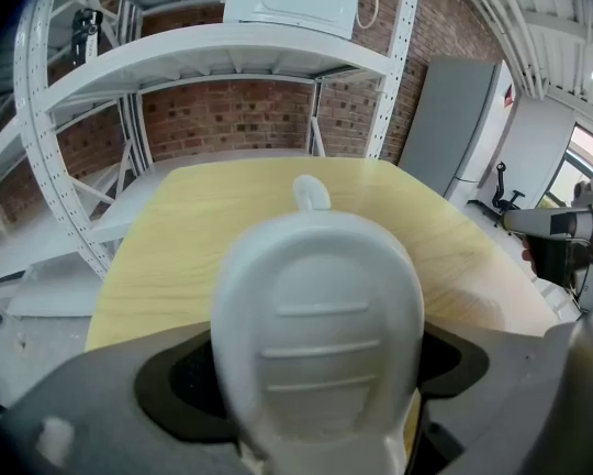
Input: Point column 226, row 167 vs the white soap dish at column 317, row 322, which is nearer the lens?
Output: white soap dish at column 317, row 322
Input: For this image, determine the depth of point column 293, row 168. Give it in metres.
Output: 0.337
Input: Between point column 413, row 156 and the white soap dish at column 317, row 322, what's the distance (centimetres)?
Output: 142.0
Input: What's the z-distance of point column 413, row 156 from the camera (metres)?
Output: 0.991
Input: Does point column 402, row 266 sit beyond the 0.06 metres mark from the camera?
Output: Yes.
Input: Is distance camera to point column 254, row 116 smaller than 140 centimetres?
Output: Yes.
